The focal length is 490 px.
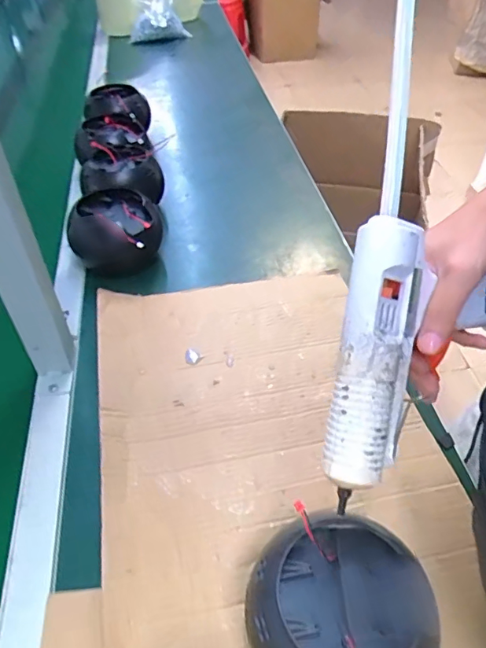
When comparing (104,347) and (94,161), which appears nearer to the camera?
(104,347)

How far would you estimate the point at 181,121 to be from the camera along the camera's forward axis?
103.3 centimetres

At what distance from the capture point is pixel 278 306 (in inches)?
25.57

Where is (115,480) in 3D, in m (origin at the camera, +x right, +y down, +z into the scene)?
(-0.121, 0.148, 0.464)

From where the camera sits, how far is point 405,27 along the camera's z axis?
1.058 ft

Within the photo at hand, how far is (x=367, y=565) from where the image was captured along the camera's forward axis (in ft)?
1.145

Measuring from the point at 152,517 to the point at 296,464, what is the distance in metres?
0.147

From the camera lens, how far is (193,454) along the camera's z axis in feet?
1.622

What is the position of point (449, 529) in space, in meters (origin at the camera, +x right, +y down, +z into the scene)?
(0.186, 0.186, 0.441)

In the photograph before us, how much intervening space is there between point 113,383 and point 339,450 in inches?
12.32

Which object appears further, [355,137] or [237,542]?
[355,137]

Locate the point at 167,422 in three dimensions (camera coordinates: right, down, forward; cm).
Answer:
(-8.0, 10.5, 52.0)

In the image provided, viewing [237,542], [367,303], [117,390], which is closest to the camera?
[367,303]

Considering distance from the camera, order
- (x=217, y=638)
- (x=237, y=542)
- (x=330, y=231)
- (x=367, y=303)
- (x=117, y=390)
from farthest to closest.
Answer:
(x=330, y=231)
(x=117, y=390)
(x=237, y=542)
(x=217, y=638)
(x=367, y=303)

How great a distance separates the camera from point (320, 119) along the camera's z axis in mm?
1344

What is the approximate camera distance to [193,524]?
0.439 m

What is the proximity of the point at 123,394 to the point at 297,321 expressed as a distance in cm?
23.4

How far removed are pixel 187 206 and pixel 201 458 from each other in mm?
484

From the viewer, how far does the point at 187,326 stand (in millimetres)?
619

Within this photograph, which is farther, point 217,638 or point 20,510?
point 20,510

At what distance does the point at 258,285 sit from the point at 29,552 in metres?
0.414

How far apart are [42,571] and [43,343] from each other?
0.765 feet

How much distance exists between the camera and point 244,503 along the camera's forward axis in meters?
0.455
